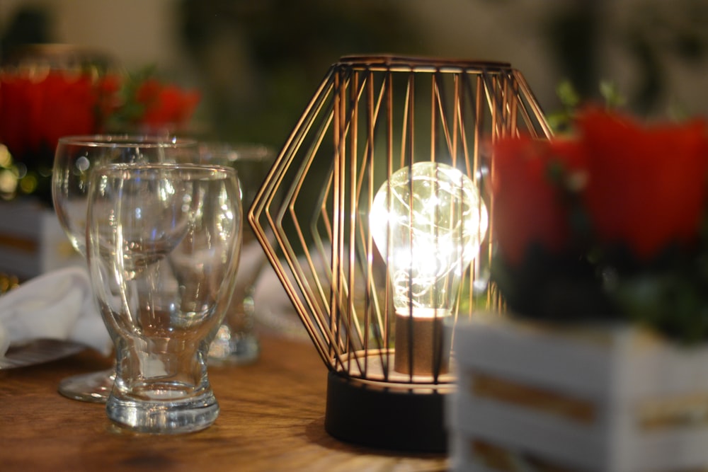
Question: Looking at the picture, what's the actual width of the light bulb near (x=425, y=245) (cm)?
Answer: Around 5.6 centimeters across.

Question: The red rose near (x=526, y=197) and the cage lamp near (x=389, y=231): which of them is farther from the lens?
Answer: Looks like the cage lamp.

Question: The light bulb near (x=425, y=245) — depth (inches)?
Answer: Around 28.7 inches.

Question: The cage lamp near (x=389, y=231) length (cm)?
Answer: I'd say 20.9 centimeters.

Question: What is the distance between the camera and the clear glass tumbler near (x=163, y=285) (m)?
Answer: Roughly 0.722 meters from the viewpoint.

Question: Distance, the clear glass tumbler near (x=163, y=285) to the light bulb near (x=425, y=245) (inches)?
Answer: I get 5.6 inches.

